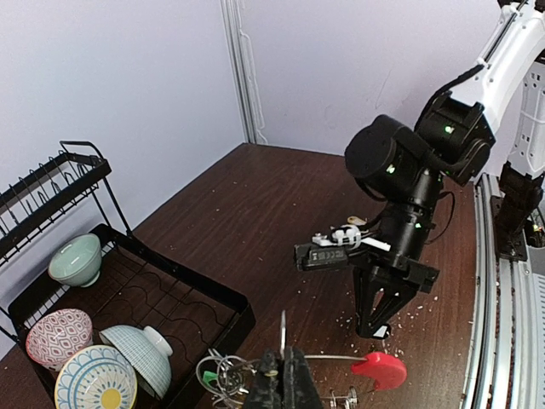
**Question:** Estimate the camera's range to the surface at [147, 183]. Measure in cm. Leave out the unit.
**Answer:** 63.5

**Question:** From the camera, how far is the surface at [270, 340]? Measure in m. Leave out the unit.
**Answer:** 0.373

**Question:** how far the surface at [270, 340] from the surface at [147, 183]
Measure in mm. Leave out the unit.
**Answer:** 472

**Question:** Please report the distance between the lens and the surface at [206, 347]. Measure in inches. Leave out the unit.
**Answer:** 13.8

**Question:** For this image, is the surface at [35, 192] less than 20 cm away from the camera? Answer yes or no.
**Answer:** No

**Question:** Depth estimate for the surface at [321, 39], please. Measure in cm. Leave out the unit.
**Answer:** 65.2

